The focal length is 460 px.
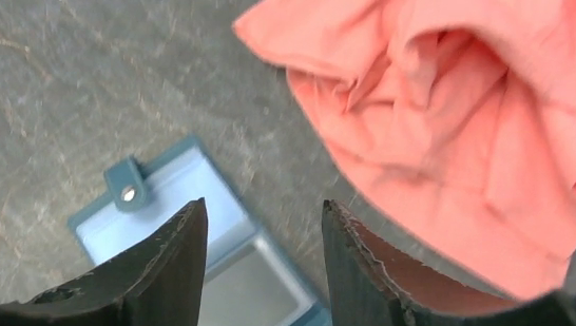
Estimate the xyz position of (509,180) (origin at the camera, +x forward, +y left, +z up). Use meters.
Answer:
(0.311, -0.148, -0.012)

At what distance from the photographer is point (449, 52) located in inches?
12.42

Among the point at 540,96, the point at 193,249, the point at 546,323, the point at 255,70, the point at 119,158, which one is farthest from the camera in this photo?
the point at 255,70

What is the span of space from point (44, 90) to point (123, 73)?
0.058 meters

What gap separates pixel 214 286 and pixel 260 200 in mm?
65

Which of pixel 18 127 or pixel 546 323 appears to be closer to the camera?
pixel 546 323

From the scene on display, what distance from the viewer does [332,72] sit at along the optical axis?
29.5 cm

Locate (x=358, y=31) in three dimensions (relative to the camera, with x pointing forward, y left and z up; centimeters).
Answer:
(31.9, -4.8, 9.2)

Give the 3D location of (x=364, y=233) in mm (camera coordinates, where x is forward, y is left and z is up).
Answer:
(111, -18, -17)

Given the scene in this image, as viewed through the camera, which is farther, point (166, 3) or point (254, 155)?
point (166, 3)

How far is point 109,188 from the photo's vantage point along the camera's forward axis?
0.935 ft

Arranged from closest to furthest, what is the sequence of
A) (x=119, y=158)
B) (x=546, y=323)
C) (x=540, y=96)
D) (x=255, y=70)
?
(x=546, y=323), (x=540, y=96), (x=119, y=158), (x=255, y=70)

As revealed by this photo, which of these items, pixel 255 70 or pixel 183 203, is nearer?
pixel 183 203

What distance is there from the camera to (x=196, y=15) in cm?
34.5

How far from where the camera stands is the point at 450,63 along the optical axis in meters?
0.316

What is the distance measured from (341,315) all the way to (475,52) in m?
0.270

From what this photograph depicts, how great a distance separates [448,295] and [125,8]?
33.8cm

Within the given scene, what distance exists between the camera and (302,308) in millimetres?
282

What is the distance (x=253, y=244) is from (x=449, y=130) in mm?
152

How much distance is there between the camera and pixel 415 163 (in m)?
0.293

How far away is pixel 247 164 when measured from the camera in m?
0.319

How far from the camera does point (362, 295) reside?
0.086 meters

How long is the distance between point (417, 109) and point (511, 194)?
8.7 centimetres
